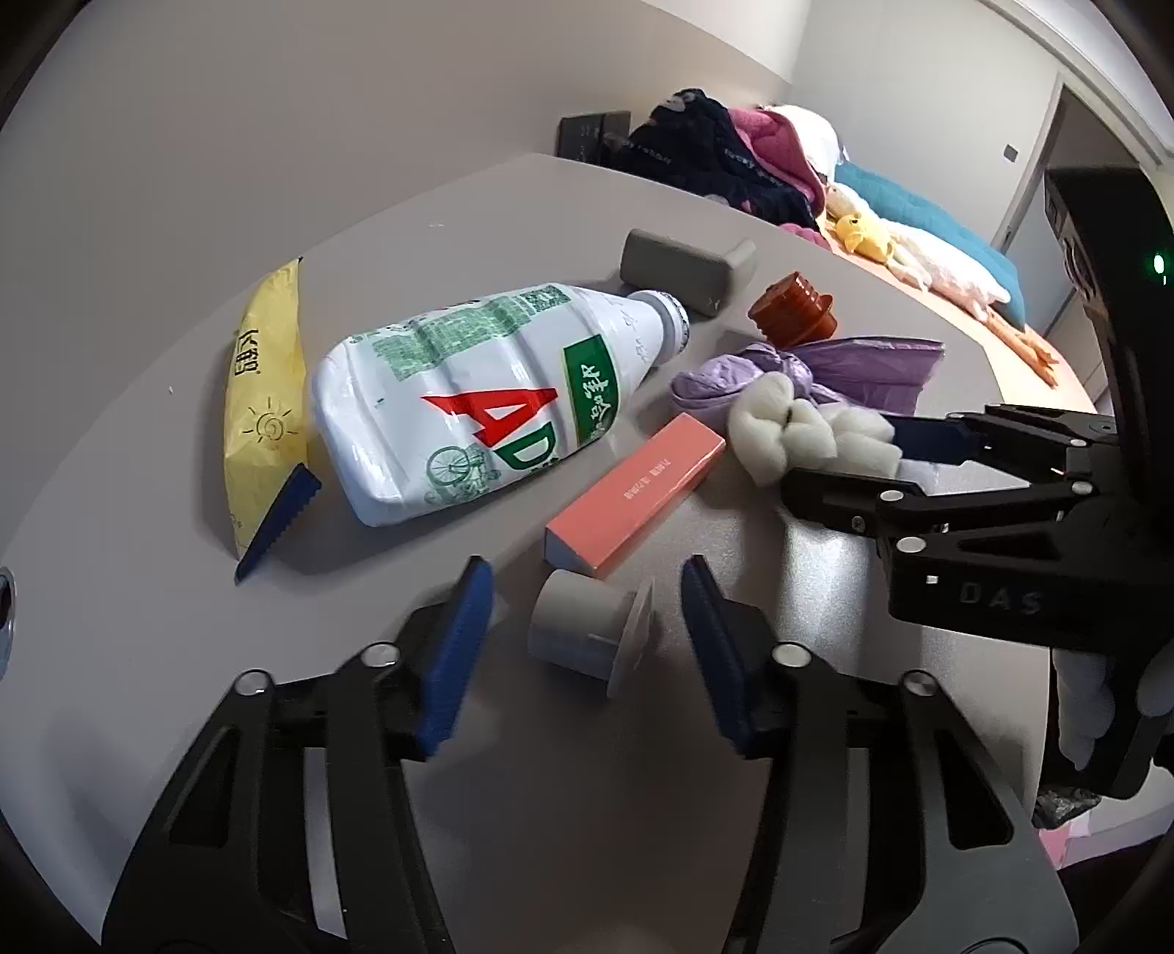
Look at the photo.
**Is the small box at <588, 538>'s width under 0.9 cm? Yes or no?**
no

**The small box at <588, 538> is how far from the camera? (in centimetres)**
11.9 cm

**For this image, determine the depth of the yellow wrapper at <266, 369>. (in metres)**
0.129 m

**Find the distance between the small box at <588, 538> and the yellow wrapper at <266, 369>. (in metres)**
0.127 m

